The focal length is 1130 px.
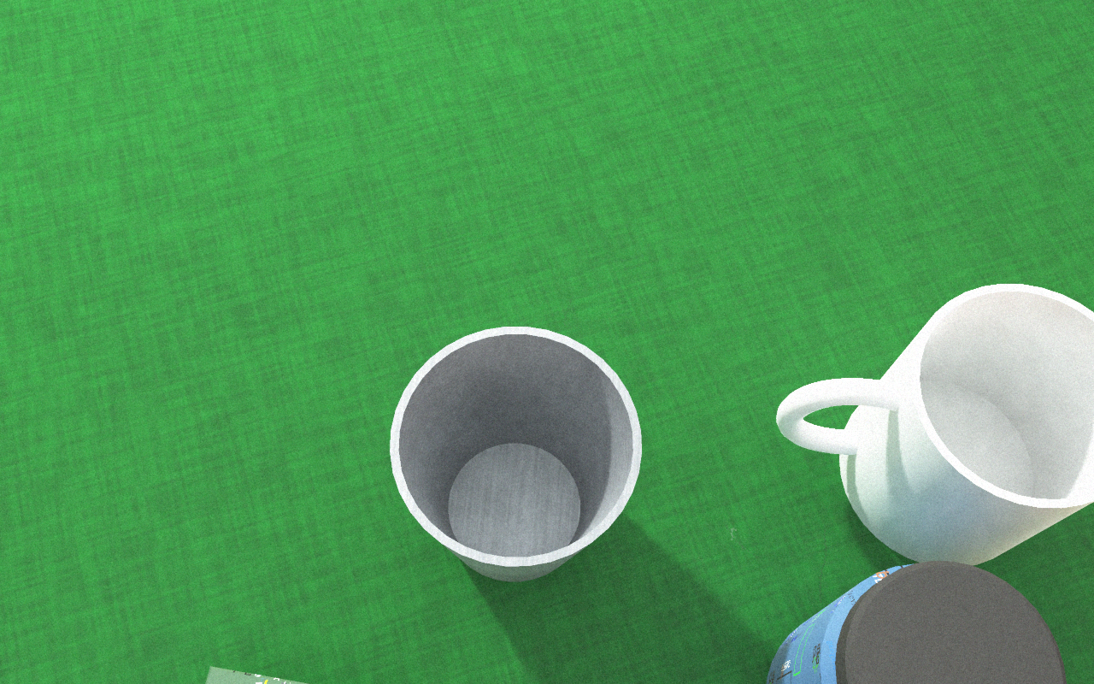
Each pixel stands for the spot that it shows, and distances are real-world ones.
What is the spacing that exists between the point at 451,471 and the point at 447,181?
0.144 metres

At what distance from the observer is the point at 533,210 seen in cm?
52.0

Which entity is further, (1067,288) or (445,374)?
(1067,288)

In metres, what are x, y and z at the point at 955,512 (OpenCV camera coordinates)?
(0.145, 0.061, 0.404)

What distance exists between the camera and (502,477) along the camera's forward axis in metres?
0.465

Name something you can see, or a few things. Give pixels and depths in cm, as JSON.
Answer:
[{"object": "cup", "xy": [515, 450], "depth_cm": 47.0}]

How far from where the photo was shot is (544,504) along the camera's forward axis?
46.1 cm

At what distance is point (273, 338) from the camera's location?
0.491 m

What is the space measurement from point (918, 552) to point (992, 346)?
0.087 metres

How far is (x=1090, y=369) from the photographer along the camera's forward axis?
420 mm

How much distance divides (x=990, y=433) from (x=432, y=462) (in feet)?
0.775

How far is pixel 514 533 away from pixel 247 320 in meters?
0.150

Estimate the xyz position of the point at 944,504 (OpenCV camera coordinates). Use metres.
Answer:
(0.141, 0.058, 0.403)

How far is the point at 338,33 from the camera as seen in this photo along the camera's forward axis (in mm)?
556

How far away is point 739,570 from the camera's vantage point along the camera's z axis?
1.500ft

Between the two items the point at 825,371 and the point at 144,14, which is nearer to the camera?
the point at 825,371

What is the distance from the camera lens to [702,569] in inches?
17.99

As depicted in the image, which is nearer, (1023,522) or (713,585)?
(1023,522)
